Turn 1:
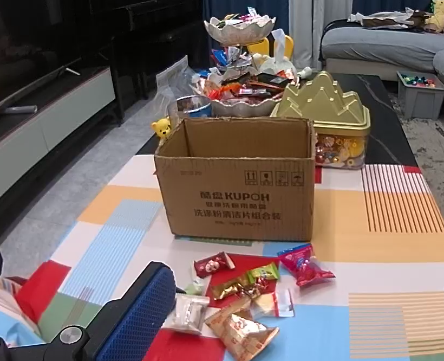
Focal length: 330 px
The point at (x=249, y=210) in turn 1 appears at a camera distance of 48.8 cm.
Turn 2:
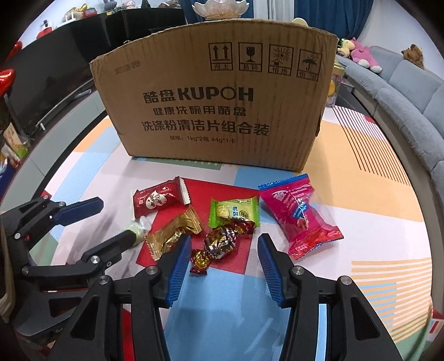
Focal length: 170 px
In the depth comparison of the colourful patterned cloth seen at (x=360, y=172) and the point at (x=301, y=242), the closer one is the point at (x=301, y=242).
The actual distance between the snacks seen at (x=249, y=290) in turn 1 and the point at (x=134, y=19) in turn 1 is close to 184.3 cm.
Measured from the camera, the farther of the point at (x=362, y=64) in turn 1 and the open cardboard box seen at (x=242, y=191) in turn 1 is the point at (x=362, y=64) in turn 1.
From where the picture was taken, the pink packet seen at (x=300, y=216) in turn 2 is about 12.0 cm away.
